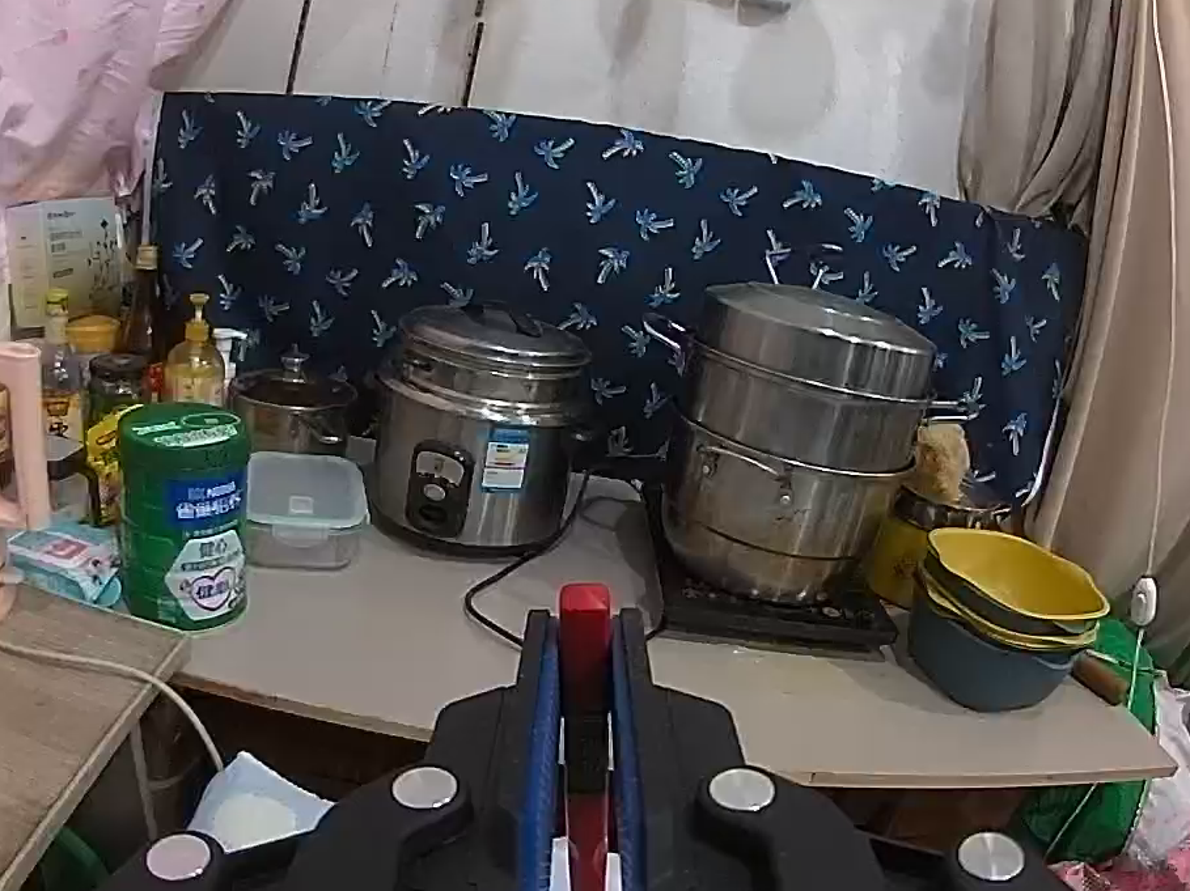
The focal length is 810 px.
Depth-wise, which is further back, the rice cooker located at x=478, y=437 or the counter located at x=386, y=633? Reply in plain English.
My answer is the rice cooker.
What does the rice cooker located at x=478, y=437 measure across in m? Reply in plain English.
I'd estimate 0.227 meters.
